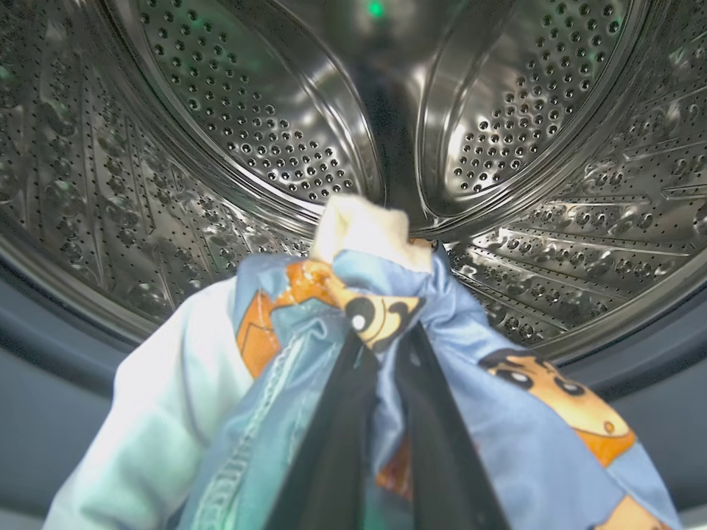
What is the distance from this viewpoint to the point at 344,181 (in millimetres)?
452

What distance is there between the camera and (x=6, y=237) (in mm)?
152

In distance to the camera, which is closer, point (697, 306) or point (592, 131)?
point (697, 306)

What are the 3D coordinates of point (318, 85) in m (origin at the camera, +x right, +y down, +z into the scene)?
(-0.037, -0.194, 0.391)

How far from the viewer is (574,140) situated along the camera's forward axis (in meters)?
0.37

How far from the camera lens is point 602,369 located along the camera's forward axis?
16.7 cm

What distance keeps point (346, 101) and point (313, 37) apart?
6.9 cm

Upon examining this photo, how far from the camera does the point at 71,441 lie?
0.14 m

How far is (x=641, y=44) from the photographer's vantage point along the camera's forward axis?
0.30 m

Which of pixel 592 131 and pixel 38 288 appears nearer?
pixel 38 288

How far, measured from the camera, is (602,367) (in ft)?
0.55

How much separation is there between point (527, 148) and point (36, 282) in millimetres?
430

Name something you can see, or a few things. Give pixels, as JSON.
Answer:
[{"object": "clothes", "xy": [442, 316]}]

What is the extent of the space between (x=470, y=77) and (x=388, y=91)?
8.7cm

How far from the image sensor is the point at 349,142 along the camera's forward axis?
42.2cm

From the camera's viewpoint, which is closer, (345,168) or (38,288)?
(38,288)

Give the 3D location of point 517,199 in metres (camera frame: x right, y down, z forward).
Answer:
(0.202, -0.081, 0.425)

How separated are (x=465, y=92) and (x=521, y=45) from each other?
6.9 cm
